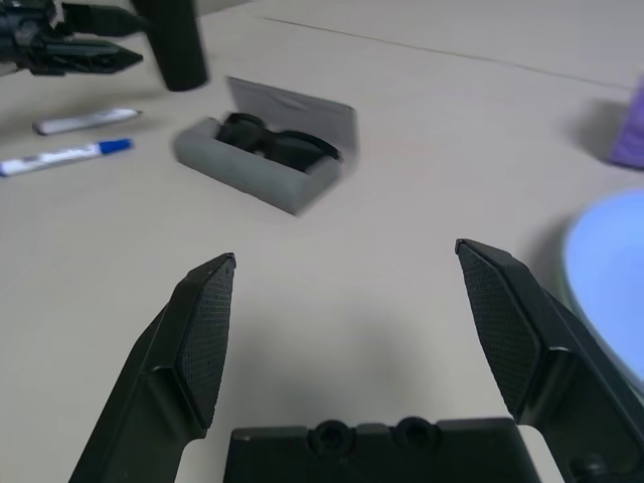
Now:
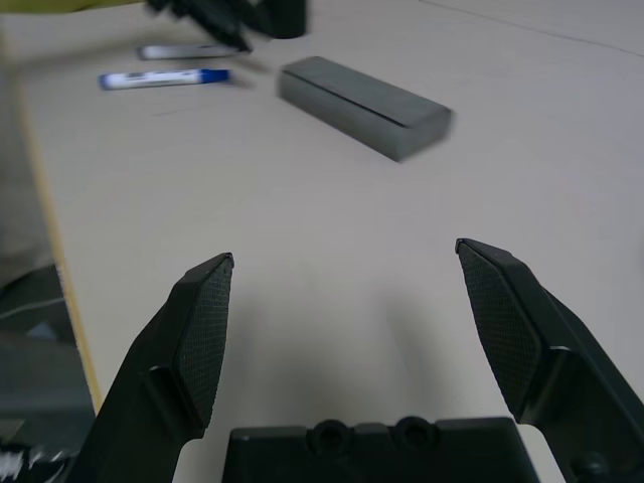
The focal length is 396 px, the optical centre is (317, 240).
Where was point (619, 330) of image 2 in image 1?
hidden
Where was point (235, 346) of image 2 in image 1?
hidden
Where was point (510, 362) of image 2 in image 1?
on the gripper
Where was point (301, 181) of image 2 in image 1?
[204, 252]
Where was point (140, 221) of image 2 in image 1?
[42, 329]
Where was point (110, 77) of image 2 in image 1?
[1, 166]
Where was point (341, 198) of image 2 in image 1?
[243, 264]
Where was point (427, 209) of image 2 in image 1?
[325, 261]
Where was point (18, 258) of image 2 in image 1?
out of view
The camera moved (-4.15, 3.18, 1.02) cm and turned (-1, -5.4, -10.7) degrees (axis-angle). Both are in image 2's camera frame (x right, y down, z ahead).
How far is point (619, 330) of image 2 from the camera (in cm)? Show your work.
Same point in image 1: hidden, so can't triangulate
Depth by eye ≈ 18.8 cm
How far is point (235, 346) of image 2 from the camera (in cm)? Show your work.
Same point in image 1: hidden, so can't triangulate
Depth by eye ≈ 18.0 cm
